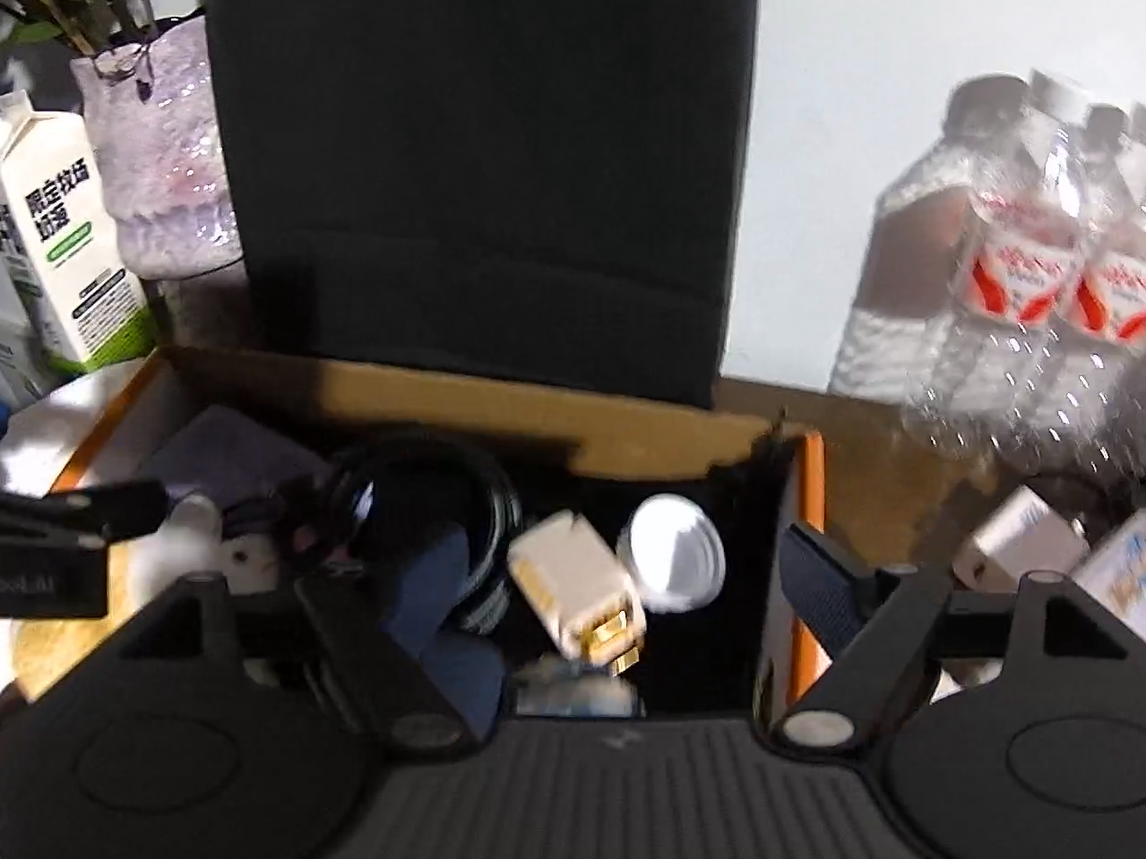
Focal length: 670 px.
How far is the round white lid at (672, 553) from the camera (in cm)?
24.9
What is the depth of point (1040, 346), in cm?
35.1
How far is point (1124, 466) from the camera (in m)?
0.352
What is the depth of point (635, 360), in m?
0.291
